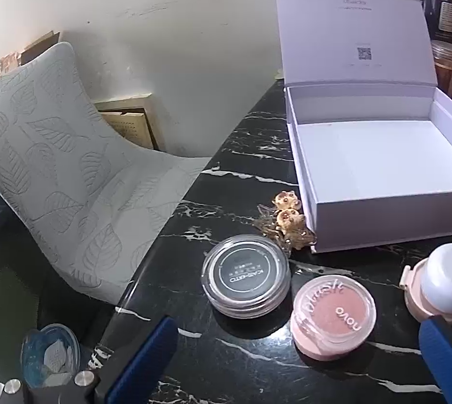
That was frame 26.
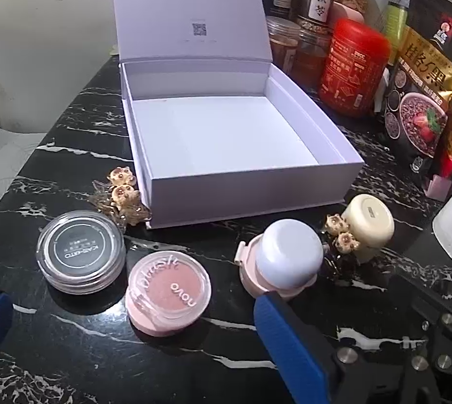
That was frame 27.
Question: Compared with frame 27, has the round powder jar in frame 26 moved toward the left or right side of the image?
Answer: Right.

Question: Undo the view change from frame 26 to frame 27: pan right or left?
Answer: Left.

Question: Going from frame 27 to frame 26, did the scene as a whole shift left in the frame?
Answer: No.

